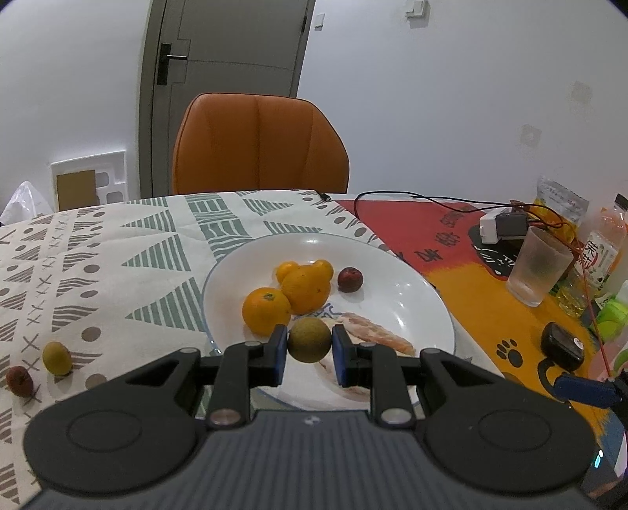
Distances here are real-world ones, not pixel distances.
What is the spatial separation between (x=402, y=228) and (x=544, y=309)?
0.942 feet

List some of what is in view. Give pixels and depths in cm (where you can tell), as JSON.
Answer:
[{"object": "white plate", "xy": [417, 290], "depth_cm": 27.0}, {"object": "dark red fruit", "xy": [350, 278], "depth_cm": 28.4}, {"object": "green fruit", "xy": [57, 357]}, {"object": "orange chair", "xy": [259, 145], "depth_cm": 71.1}, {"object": "small round olive-green fruit", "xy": [309, 339], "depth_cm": 13.2}]

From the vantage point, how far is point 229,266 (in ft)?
0.81

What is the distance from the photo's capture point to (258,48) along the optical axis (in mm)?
1263

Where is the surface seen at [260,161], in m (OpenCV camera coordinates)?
(-0.134, -0.263, 0.728)

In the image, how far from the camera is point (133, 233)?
1.022 feet

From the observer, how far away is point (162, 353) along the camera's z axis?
193 mm

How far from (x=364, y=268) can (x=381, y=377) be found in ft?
0.75

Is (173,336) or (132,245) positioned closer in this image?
(173,336)

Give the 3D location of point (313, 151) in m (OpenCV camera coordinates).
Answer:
(0.004, -0.301, 0.758)

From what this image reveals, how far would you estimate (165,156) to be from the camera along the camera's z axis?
1.38 metres

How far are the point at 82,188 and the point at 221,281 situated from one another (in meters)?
1.52

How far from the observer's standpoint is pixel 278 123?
0.71m

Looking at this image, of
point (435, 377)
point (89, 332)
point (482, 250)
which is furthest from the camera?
point (482, 250)

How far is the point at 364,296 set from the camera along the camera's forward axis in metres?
0.29

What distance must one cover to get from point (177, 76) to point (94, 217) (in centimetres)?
127.6

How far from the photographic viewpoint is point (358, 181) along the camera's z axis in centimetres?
121.7

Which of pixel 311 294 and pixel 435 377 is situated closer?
pixel 435 377
